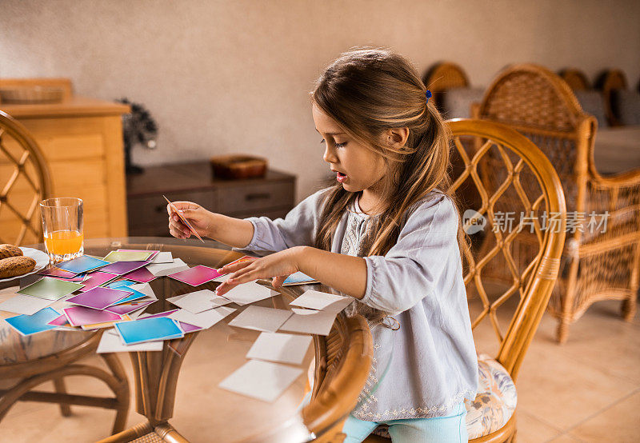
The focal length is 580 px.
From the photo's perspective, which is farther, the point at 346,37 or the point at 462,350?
the point at 346,37

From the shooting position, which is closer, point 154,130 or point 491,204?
point 491,204

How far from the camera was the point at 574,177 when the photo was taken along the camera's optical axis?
222 centimetres

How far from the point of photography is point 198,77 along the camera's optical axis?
308cm

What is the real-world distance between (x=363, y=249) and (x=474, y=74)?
3604mm

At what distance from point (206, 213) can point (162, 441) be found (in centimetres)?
42

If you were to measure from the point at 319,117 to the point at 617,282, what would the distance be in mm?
2075

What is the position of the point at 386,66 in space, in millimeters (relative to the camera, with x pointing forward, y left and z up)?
(1002, -115, 266)

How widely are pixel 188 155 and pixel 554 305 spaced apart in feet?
6.49

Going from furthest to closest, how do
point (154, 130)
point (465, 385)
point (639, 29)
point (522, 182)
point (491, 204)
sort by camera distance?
point (639, 29) > point (154, 130) > point (522, 182) > point (491, 204) > point (465, 385)

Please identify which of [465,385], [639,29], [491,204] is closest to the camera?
[465,385]

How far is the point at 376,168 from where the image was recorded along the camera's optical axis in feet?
3.41

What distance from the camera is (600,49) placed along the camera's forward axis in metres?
5.30

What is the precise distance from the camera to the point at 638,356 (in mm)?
2281

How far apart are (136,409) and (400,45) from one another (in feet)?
10.6

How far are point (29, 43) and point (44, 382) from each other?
6.94 ft

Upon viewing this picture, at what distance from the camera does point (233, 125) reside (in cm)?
328

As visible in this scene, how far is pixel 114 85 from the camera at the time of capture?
2.82 m

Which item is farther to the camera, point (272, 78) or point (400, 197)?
point (272, 78)

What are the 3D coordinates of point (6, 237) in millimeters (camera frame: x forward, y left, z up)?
(2127, 1144, -60)

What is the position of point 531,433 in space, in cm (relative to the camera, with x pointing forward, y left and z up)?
(178, -65, -65)

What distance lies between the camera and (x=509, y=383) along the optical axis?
44.3 inches

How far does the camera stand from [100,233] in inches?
90.2
